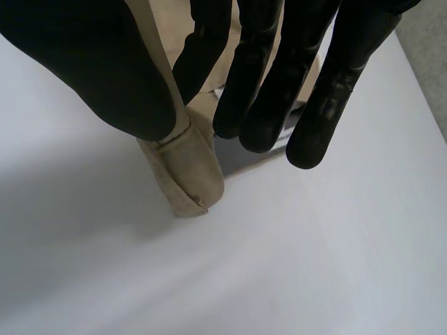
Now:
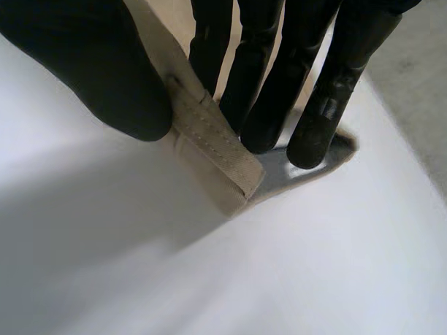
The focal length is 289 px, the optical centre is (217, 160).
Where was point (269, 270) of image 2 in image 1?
[314, 212]
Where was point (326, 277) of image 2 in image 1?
[352, 227]
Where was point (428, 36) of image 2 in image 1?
out of view
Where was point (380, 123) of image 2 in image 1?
[413, 120]
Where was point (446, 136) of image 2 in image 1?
out of view
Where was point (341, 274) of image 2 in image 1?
[364, 228]
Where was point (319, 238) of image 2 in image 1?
[351, 200]
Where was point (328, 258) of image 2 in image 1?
[355, 215]
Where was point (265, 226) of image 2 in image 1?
[314, 183]
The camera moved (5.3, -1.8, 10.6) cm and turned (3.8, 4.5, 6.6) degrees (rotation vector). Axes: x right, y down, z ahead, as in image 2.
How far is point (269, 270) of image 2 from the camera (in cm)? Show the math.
Same point in image 1: (314, 212)
Lens distortion: small
Without the rotation = (314, 212) rotated by (-3.8, -4.5, -6.6) degrees = (297, 220)
Shift in y = 220 - 270 = -50 px
Pixels from centre = 220 - 160 = 60 px
Depth = (focal length × move down - pixels from centre × move ahead) / shift = (289 × (-1.8) - 60 × 10.6) / (-50) = (-520.2 - 636) / (-50) = -1156.2 / (-50) = 23.1 cm
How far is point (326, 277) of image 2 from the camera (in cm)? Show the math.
Same point in image 1: (352, 227)
Lens distortion: small
Without the rotation = (352, 227) rotated by (-3.8, -4.5, -6.6) degrees = (335, 230)
Shift in y = 230 - 277 = -47 px
Pixels from centre = 230 - 160 = 70 px
Depth = (focal length × move down - pixels from centre × move ahead) / shift = (289 × (-1.8) - 70 × 10.6) / (-47) = (-520.2 - 742) / (-47) = -1262.2 / (-47) = 26.9 cm
